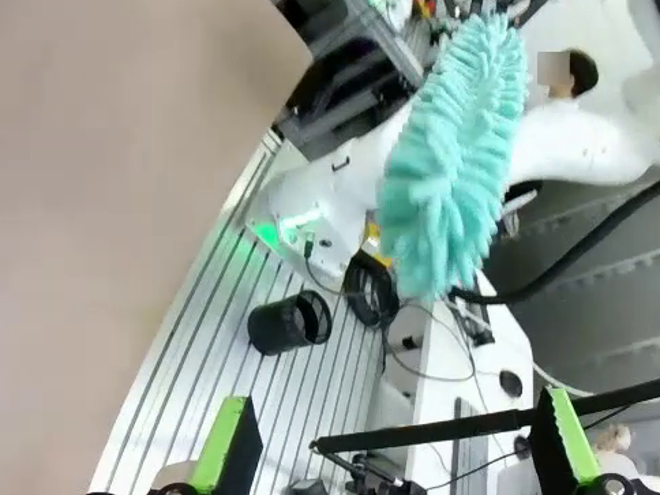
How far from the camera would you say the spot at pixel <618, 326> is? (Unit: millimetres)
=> I'd say 2395 mm.
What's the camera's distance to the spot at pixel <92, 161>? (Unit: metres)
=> 0.446 m or so.
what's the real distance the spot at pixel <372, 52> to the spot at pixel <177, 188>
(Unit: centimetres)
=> Roughly 162.1 cm in a straight line.
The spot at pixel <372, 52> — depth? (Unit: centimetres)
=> Close to 192.8 cm.
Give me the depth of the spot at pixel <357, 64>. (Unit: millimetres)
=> Around 1975 mm.
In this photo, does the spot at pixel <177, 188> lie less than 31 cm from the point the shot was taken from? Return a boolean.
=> False
